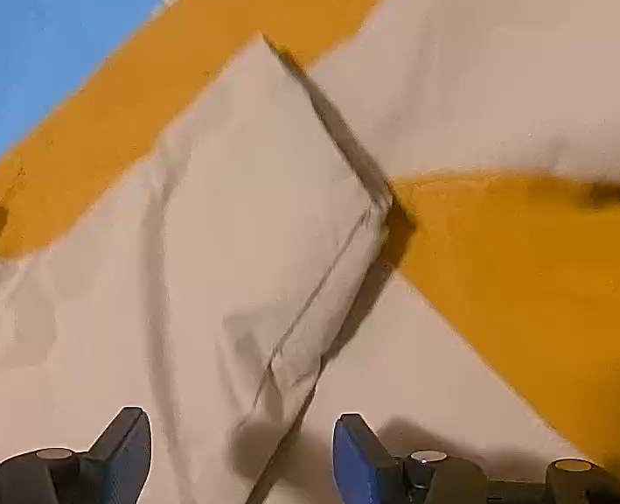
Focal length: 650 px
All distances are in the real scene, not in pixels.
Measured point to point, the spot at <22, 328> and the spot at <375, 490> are 9.1 in apart.
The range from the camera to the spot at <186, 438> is 8.0 in.
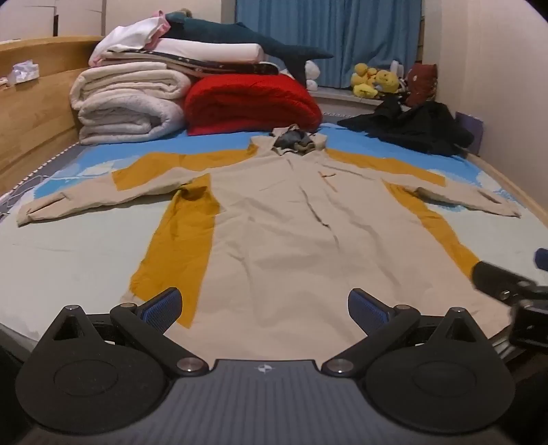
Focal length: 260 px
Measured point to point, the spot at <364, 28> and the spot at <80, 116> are 89.8 in apart.
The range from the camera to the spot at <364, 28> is 63.9 in.
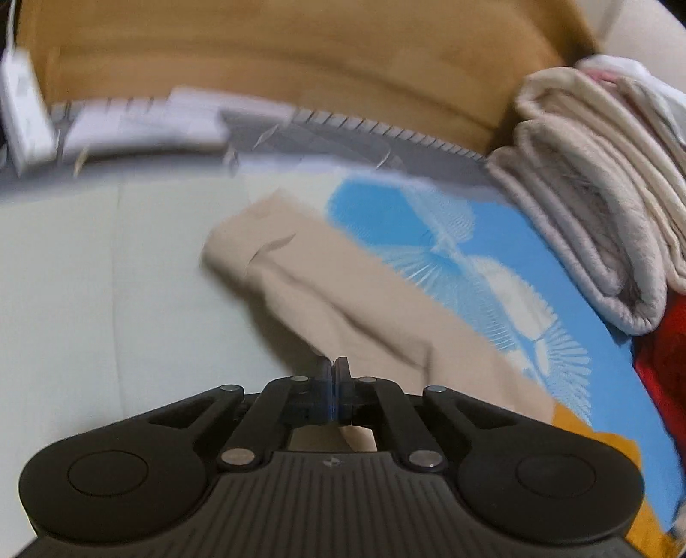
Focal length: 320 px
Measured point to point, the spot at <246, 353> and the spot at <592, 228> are 26.7 in apart.
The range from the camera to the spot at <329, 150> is 18.0 in.
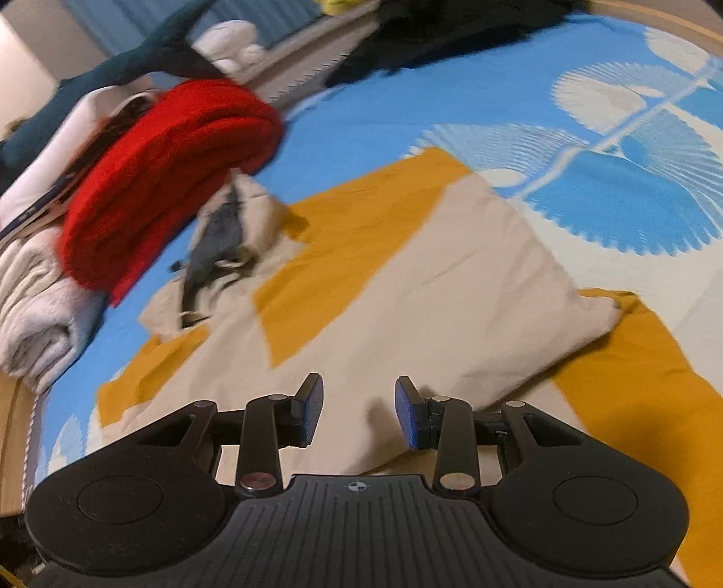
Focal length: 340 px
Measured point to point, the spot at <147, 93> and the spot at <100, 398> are 25.2 in apart.
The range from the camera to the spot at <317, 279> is 12.1 in.
